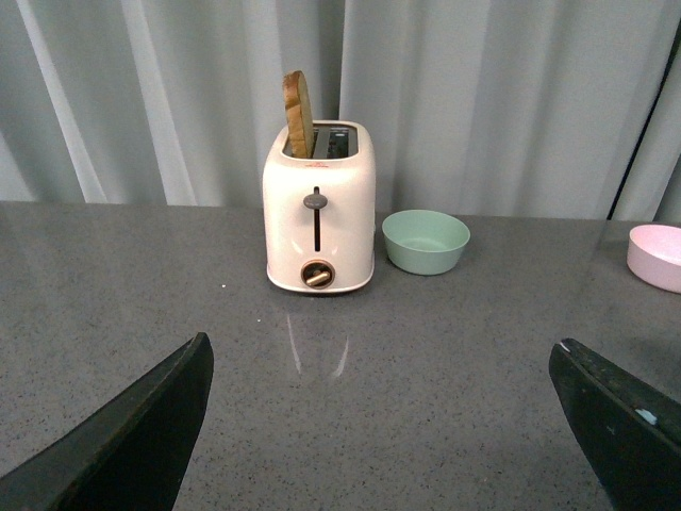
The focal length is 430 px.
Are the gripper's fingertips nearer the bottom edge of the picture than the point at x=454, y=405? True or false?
False.
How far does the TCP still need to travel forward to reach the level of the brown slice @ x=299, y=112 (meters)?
0.424 meters.
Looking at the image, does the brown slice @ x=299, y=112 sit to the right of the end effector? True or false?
False.
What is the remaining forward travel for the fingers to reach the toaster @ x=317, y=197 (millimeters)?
330 millimeters.
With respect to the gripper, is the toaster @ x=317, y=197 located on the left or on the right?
Left.
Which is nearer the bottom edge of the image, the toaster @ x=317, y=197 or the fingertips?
The fingertips.
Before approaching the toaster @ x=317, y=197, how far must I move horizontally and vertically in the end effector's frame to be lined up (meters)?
Left by 0.031 meters, then down by 0.091 meters.
